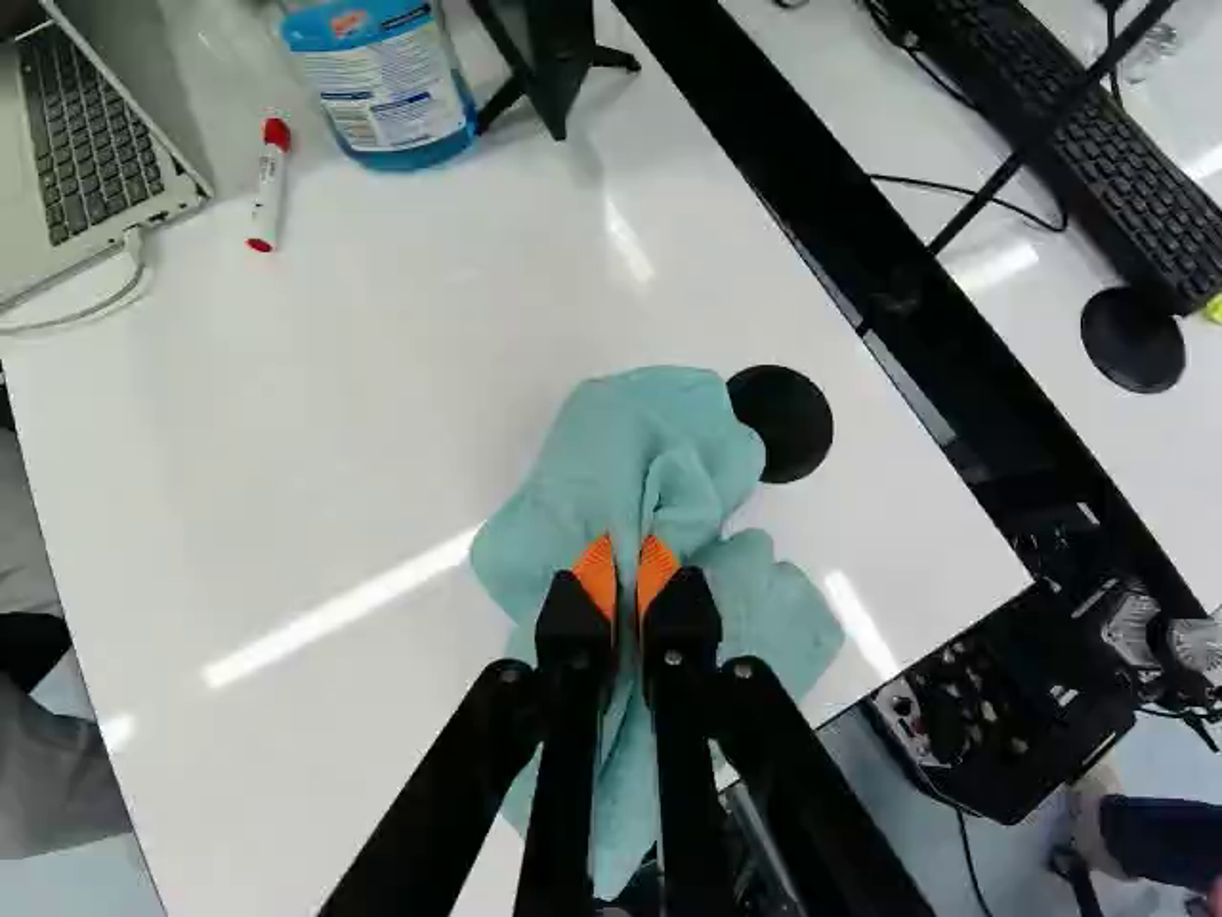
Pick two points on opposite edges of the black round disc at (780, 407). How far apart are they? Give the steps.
Physical size ~ 8.8 cm
Edges: (763, 365), (808, 475)
Size in the image = sqrt((808 - 763)**2 + (475 - 365)**2) = 119 px
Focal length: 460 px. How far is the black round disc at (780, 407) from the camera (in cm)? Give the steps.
Distance from the camera = focal length * physical size / size in the image = 460 * 8.8 / 119 = 34.0 cm
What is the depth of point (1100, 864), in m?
0.902
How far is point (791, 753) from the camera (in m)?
0.101
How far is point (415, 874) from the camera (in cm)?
8.1
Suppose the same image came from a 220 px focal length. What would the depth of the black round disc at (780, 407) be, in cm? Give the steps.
Distance from the camera = focal length * physical size / size in the image = 220 * 8.8 / 119 = 16.3 cm
